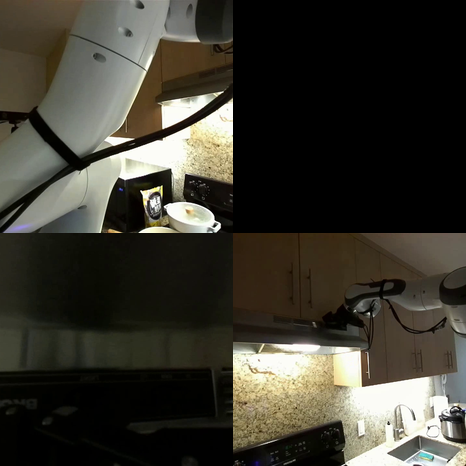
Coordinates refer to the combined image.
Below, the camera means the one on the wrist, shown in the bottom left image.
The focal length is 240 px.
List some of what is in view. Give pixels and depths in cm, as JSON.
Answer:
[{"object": "dark control panel", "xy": [149, 391], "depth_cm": 13.7}]

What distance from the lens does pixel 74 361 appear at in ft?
0.433

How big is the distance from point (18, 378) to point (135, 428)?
0.071m

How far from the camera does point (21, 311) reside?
125mm

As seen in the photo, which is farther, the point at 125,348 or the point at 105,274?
the point at 125,348

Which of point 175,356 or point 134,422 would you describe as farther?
point 175,356

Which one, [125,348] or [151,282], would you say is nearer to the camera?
[151,282]

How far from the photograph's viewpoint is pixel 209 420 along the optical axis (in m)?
0.141

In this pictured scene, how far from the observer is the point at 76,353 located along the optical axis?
0.436 feet

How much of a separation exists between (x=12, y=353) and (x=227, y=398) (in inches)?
5.06

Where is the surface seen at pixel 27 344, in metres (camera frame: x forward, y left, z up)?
(0.129, 0.047, 0.003)

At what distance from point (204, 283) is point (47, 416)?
0.314 feet

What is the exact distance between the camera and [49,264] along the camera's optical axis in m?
0.100

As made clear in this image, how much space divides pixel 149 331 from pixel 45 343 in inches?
2.36

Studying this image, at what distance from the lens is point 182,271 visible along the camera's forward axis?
10.7 centimetres

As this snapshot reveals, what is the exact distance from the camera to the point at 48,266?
0.101 m

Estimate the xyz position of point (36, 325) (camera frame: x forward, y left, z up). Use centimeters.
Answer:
(13.1, 4.3, 1.3)

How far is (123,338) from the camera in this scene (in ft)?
0.457
